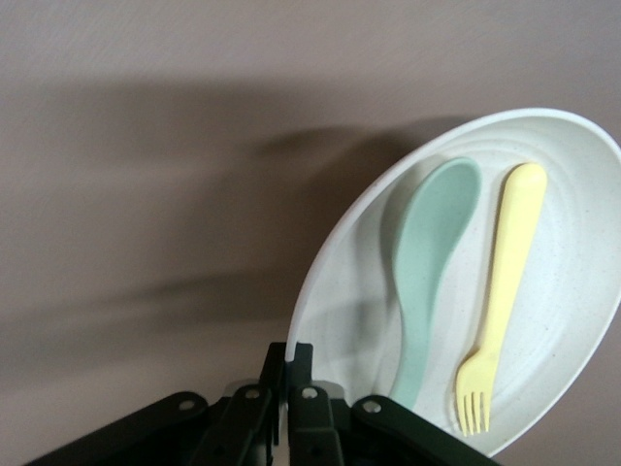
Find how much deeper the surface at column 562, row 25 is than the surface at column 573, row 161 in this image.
about 0.031 metres
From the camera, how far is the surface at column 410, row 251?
about 0.170 metres
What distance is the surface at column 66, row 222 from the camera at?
about 0.162 metres
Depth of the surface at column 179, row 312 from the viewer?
about 0.195 metres
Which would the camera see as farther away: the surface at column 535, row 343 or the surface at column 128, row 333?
the surface at column 535, row 343
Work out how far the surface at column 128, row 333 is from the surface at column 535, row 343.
about 0.227 metres
